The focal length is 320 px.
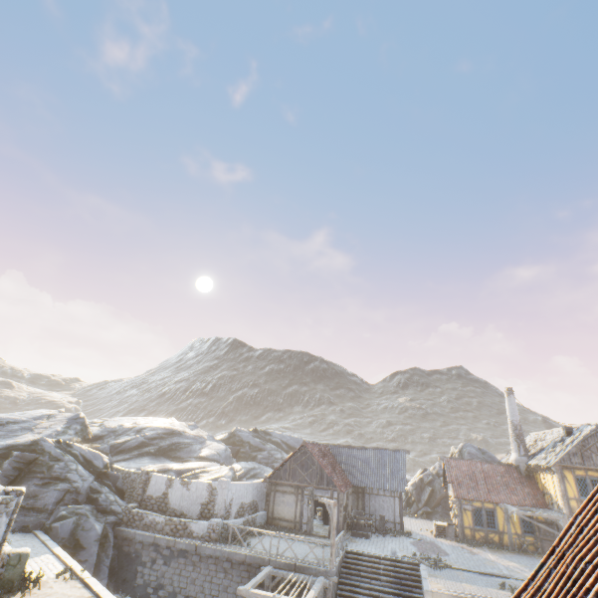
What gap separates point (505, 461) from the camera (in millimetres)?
31261

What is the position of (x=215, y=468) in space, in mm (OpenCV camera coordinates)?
(-7304, 15008, 28167)

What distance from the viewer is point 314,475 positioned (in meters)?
23.8

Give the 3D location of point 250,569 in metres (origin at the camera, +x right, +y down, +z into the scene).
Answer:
(-2.65, 14.92, 17.55)

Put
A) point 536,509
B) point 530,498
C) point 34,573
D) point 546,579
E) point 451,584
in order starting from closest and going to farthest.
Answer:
point 546,579, point 34,573, point 451,584, point 536,509, point 530,498

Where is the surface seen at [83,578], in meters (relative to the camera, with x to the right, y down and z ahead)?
(-8.65, 11.29, 12.98)

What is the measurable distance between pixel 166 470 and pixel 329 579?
55.6 ft

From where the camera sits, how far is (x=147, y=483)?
22359mm

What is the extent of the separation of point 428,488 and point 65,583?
32520 millimetres

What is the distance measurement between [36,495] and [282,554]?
15.1m

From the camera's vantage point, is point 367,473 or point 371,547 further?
point 367,473

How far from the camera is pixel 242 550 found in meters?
18.0

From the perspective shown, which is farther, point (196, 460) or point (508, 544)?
point (196, 460)

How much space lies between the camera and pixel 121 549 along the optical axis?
19811 millimetres

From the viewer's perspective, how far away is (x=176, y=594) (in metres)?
17.8

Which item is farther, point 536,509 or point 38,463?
point 536,509

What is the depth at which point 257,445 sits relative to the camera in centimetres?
4185

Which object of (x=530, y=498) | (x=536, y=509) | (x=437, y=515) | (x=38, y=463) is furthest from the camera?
(x=437, y=515)

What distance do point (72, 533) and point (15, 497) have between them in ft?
28.0

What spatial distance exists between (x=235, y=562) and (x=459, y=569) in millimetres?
12801

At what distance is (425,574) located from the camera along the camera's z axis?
16995 millimetres

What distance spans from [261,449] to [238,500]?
2043cm

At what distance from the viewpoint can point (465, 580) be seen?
16.7m
